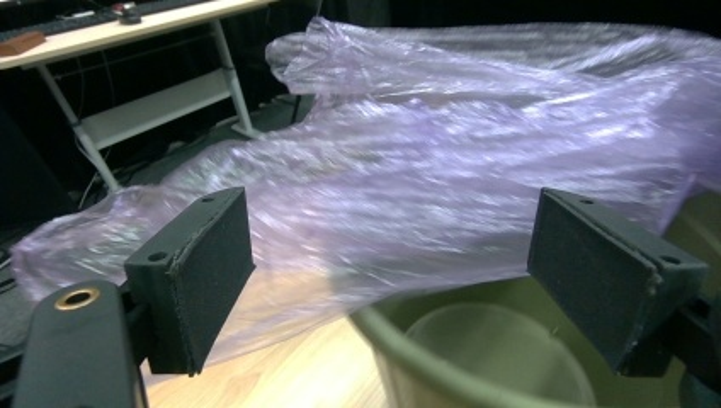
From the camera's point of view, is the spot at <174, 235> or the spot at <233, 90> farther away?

The spot at <233, 90>.

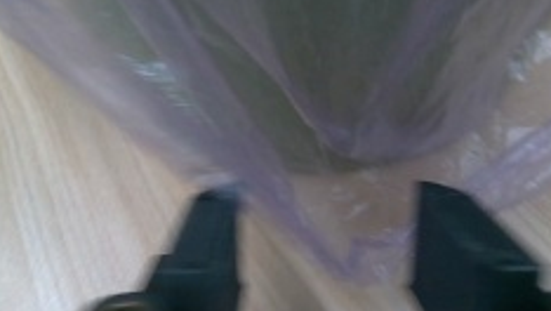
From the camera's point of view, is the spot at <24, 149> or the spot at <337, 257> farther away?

The spot at <24, 149>.

